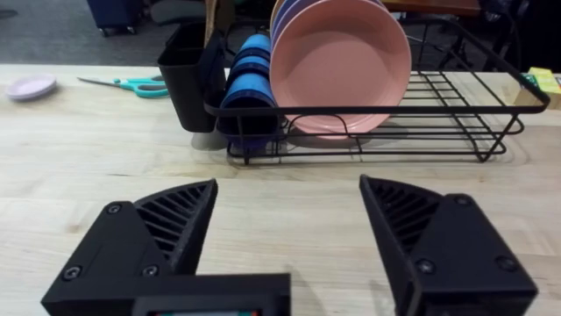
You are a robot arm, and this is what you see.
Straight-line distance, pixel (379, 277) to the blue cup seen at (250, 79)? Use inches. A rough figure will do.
Around 11 in.

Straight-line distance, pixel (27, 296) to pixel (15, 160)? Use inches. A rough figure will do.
Around 9 in.

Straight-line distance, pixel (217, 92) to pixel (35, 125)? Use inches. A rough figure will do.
Around 12 in.

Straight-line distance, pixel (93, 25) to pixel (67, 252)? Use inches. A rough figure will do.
Around 138 in.

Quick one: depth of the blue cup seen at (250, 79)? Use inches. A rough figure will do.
Approximately 16 in.

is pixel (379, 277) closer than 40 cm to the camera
Yes.

